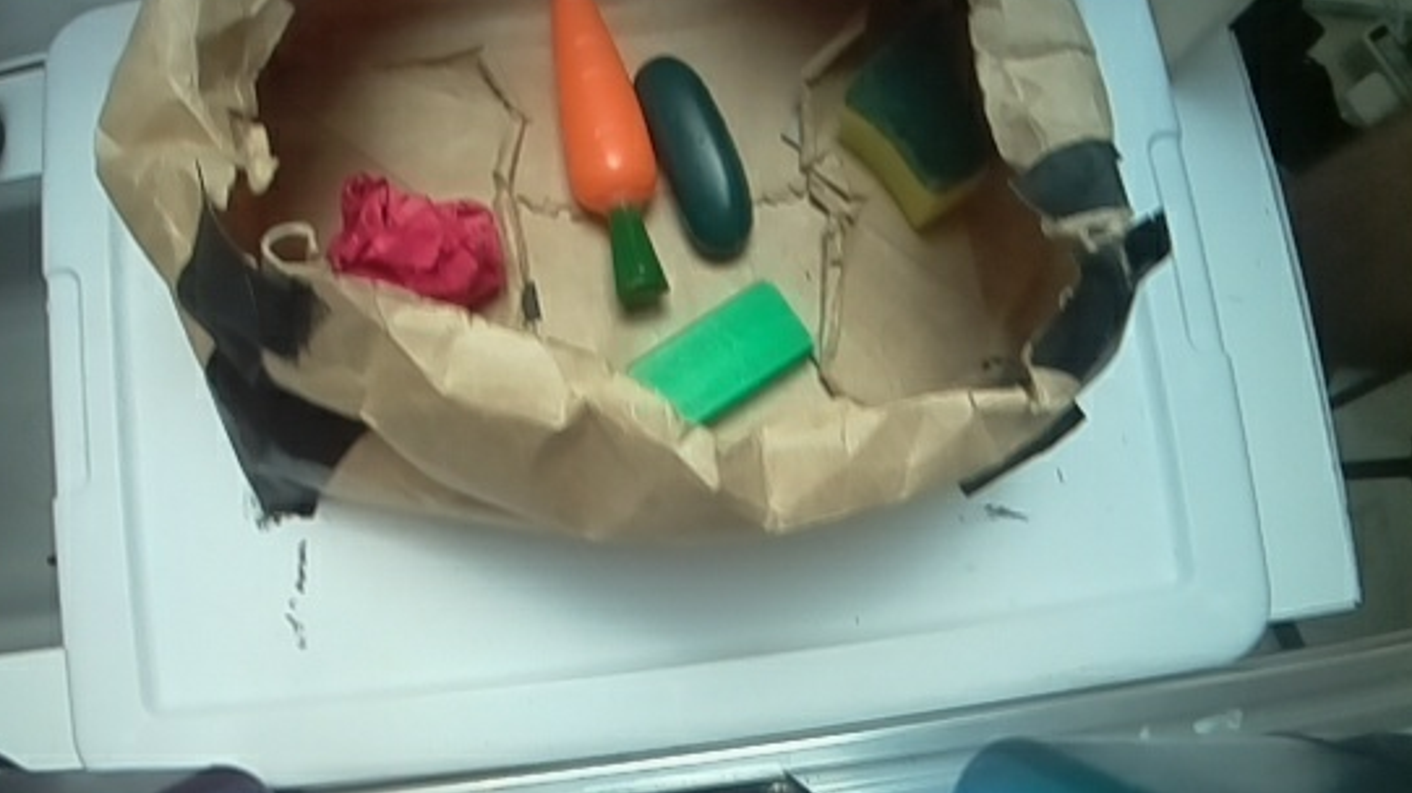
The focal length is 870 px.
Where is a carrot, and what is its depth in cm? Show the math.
Location: (598, 92)
Edges: (565, 137), (643, 126)
Size in the image = √((643 - 565)² + (137 - 126)²) = 79 px
Actual size ≈ 2.6 cm
Distance = focal length · actual size / size in the image = 870 · 2.6 / 79 = 28.6 cm
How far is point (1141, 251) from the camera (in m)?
0.170
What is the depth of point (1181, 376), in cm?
27.5
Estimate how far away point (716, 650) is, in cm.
27.0
